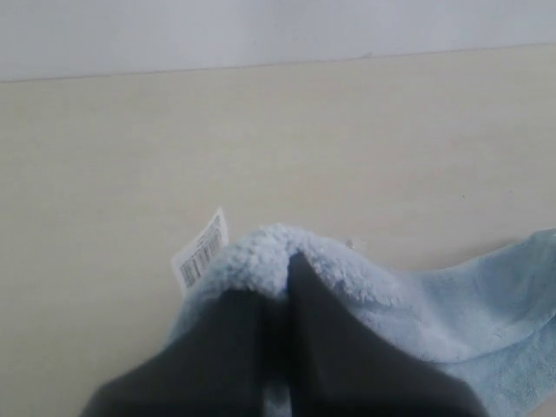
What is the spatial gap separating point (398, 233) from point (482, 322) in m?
0.153

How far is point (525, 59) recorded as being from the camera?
0.815 m

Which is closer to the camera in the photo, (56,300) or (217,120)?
(56,300)

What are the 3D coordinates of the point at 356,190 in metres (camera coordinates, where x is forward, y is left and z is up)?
(0.583, -0.110, -0.002)

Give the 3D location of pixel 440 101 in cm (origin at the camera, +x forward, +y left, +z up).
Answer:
(71.7, -27.4, 14.7)

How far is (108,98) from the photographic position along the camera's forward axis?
681mm

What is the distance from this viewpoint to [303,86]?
0.724 m

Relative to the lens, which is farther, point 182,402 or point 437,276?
point 437,276

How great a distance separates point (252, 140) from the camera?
634 millimetres

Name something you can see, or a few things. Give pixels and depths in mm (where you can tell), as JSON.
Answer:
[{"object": "pale beige table", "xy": [261, 140], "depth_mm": 635}, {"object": "white barcode tag", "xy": [201, 248]}, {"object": "light-blue fluffy towel", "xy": [486, 296], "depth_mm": 433}]

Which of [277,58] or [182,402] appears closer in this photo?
[182,402]

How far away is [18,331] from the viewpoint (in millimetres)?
442

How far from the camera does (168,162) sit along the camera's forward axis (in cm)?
59.8

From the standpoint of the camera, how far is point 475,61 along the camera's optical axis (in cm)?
80.1

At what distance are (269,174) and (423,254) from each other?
0.737 ft

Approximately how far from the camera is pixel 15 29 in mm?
625

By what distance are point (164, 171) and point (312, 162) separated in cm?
20.7

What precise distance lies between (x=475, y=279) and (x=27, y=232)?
51.1 centimetres
